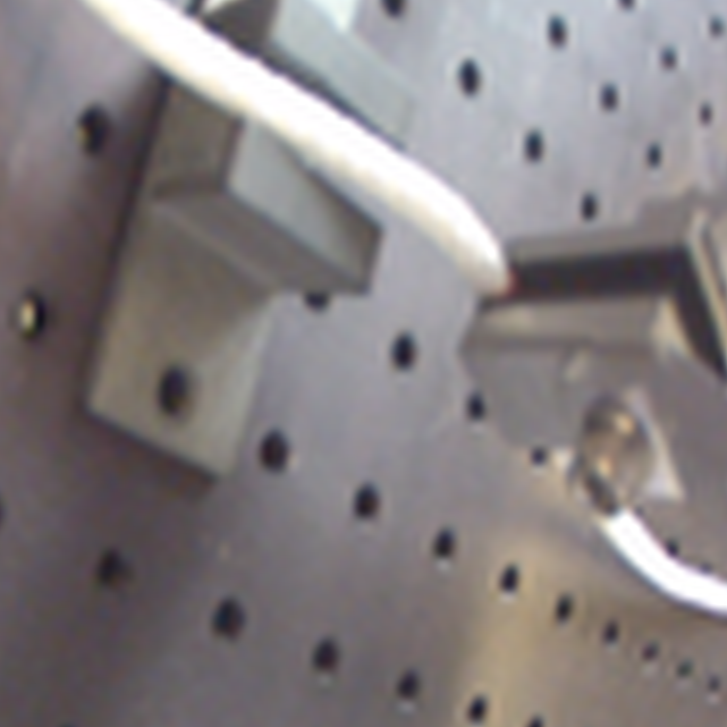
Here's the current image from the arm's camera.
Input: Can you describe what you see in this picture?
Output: A blurry view of a grey metal surface dotted with rows of holes, with grey metal fixtures on it and white cables running past them.
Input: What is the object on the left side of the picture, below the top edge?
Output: A grey angled metal bracket
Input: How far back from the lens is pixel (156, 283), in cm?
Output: Approximately 14.3 centimetres
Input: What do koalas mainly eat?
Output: Koalas mainly eat eucalyptus leaves.
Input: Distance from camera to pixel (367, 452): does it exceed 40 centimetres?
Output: No
